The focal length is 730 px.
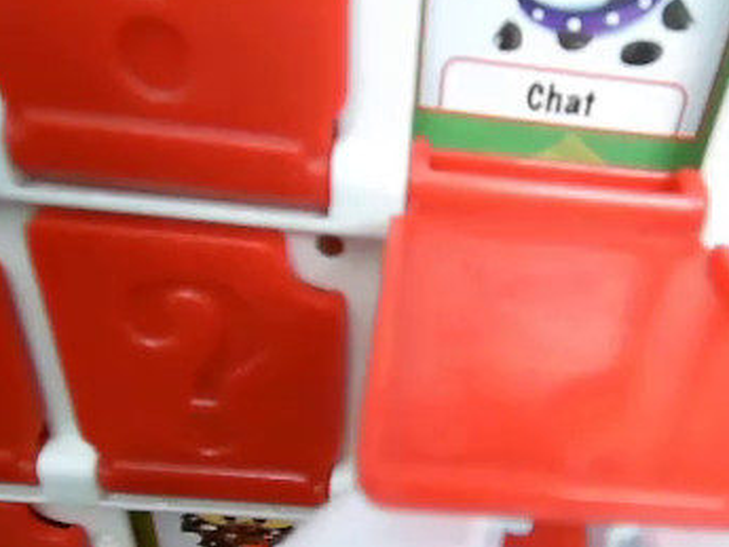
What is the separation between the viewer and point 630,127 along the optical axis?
63mm

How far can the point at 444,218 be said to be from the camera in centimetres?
6.2

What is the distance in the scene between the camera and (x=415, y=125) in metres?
0.066

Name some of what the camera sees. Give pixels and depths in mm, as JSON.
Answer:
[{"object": "game board", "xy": [375, 26], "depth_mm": 57}]

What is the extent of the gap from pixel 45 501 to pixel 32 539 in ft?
0.033

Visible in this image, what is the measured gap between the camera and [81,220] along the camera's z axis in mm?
69

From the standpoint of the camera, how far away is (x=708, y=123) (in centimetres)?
6.0

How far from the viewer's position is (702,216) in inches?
2.35

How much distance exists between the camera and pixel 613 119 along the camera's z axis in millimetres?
62

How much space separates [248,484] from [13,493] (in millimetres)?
27

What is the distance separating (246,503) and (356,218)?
41 mm

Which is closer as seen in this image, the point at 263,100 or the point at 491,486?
the point at 491,486

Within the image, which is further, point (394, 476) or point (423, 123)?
point (423, 123)

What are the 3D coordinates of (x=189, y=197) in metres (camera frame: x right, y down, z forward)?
(-0.015, -0.006, 0.066)

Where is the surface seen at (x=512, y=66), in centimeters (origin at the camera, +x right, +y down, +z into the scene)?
(1.2, -1.7, 6.1)

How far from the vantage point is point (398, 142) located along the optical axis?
0.061m
